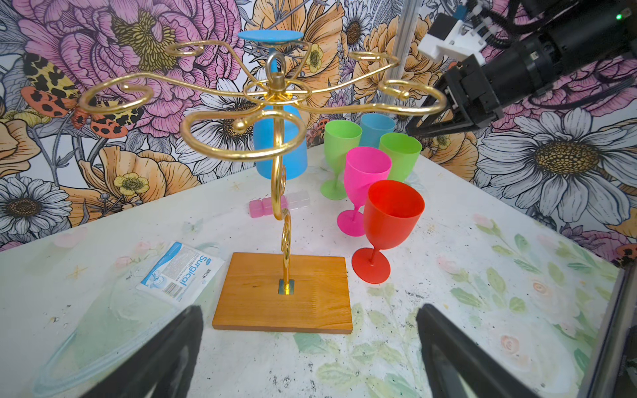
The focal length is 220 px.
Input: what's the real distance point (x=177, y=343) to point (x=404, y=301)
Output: ~39.9 centimetres
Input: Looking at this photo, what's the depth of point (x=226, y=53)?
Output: ~48.8 centimetres
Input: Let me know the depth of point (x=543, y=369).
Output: ~33.0 centimetres
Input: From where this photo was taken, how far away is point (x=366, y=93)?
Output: ~80.9 centimetres
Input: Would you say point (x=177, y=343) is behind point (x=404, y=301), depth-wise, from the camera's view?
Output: No
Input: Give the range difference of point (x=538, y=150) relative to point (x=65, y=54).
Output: ~21.4 centimetres
